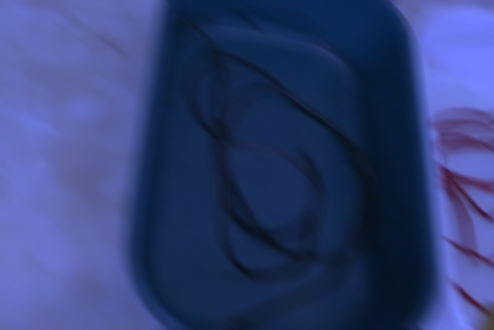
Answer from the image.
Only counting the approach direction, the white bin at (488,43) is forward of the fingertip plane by 30 centimetres.
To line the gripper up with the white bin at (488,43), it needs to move 20 centimetres right.
